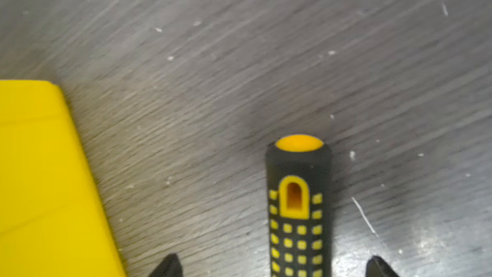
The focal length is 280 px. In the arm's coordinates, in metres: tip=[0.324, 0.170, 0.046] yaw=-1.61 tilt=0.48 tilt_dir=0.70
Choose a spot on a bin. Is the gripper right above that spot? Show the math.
Bin: at (5, 161)
Where the gripper would land: (286, 248)
Error right in the picture ~ -0.116 m
Error up in the picture ~ 0.026 m
Picture right, in the arm's axes = (cos(yaw), sin(yaw)) = (cos(-1.61), sin(-1.61)) = (-0.039, -0.999)
Picture up, in the arm's axes = (-sin(yaw), cos(yaw)) = (0.999, -0.039)
Move = error right * picture right + error up * picture up = -0.116 * (-0.039, -0.999) + 0.026 * (0.999, -0.039) = (0.030, 0.115) m
Goal = tip + move = (0.324, 0.170) + (0.030, 0.115) = (0.354, 0.285) m
Distance to move = sqrt(0.030**2 + 0.115**2) = 0.119 m
Lined up (within 0.02 m)? 0.119 >= 0.02, so no
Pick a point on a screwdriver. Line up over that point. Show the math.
Screwdriver: at (298, 229)
Where the gripper would land: (286, 248)
Error right in the picture ~ 0.004 m
Error up in the picture ~ 0.008 m
Picture right, in the arm's axes = (cos(yaw), sin(yaw)) = (cos(-1.61), sin(-1.61)) = (-0.039, -0.999)
Picture up, in the arm's axes = (-sin(yaw), cos(yaw)) = (0.999, -0.039)
Move = error right * picture right + error up * picture up = 0.004 * (-0.039, -0.999) + 0.008 * (0.999, -0.039) = (0.008, -0.004) m
Goal = tip + move = (0.324, 0.170) + (0.008, -0.004) = (0.332, 0.166) m
Distance to move = sqrt(0.008**2 + (-0.004)**2) = 0.009 m
Lined up already (within 0.02 m)? 0.009 < 0.02, so yes
